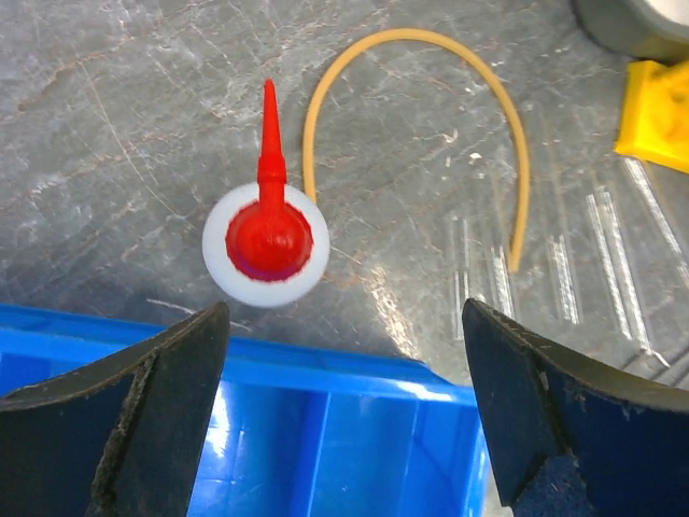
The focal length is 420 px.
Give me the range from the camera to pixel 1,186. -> About 0.257 m from the camera.
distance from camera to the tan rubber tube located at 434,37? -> Maybe 0.311 m.
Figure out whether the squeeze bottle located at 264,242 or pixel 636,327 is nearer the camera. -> It's the squeeze bottle located at 264,242.
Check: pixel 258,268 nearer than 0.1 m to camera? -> no
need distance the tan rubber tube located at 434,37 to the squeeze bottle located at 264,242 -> Close to 0.245 m.
